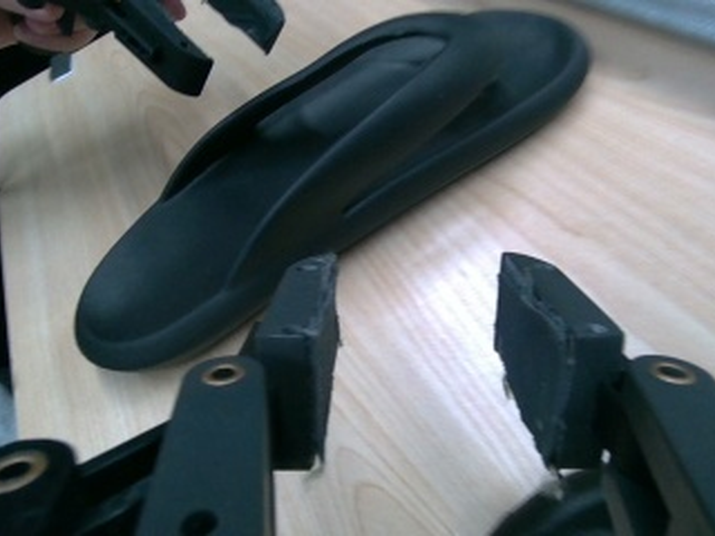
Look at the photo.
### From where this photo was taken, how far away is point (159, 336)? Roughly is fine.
approx. 20 cm

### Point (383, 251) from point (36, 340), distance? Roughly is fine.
approx. 19 cm

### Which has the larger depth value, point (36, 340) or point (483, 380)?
point (36, 340)

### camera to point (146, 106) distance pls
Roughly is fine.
approx. 37 cm

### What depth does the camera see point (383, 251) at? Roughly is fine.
approx. 22 cm

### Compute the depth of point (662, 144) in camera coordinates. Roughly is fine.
approx. 21 cm

